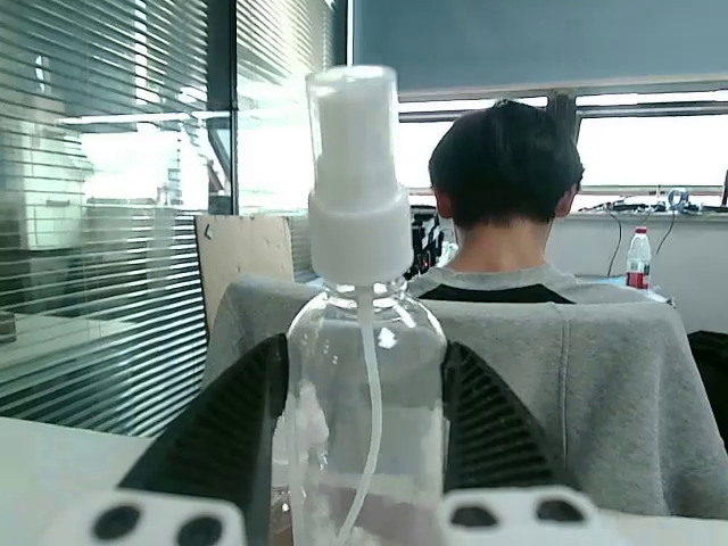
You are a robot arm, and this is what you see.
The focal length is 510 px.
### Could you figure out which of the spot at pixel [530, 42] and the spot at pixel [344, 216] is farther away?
The spot at pixel [530, 42]

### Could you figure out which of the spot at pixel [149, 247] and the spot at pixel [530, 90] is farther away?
The spot at pixel [530, 90]

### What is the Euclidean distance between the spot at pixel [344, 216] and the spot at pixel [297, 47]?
1.80 meters

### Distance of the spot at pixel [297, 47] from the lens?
1.72 meters

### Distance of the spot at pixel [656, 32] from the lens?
1.72 meters

